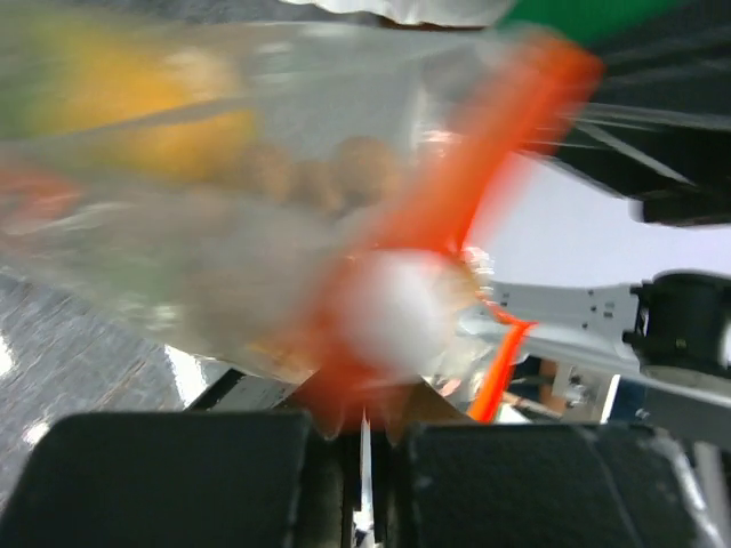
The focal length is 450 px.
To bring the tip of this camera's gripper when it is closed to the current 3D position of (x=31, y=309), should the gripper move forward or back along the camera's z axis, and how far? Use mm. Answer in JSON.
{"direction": "forward", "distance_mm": 88}

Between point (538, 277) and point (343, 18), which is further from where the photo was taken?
point (538, 277)

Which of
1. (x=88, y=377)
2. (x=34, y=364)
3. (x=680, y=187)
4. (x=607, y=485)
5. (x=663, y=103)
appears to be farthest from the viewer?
(x=88, y=377)

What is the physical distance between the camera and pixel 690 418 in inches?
36.71

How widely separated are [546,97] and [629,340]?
366 mm

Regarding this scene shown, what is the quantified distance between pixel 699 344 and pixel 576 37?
27.3 cm

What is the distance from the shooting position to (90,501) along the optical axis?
0.099ft

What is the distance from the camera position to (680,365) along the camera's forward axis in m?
0.379

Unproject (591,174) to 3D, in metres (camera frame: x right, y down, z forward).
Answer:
(0.075, -0.035, 0.152)

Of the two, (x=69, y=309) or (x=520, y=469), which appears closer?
(x=520, y=469)

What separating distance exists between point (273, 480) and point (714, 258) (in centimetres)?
85.5

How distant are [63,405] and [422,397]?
26.9 centimetres

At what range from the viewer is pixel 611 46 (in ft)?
0.364

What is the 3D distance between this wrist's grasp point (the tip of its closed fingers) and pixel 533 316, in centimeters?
36.5

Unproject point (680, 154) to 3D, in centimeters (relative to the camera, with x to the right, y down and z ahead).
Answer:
(9.4, -3.7, 13.5)

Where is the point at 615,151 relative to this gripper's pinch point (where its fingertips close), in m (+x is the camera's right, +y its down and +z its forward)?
(0.084, -0.061, 0.000)

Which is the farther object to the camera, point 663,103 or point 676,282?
point 676,282

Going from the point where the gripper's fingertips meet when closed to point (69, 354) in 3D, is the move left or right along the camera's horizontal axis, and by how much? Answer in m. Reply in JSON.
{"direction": "left", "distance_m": 0.177}

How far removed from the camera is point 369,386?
91 millimetres

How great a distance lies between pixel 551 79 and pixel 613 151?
5.0 centimetres

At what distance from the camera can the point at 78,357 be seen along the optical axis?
267 mm

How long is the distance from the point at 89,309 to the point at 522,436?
11.63 inches

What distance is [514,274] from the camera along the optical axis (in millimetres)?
863

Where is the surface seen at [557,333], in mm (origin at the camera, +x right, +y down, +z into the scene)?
(188, 59, 451)

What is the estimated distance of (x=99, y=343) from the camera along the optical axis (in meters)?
0.278

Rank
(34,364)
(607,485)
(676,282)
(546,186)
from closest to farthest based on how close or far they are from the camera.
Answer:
(607,485), (34,364), (676,282), (546,186)

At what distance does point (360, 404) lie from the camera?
83 mm
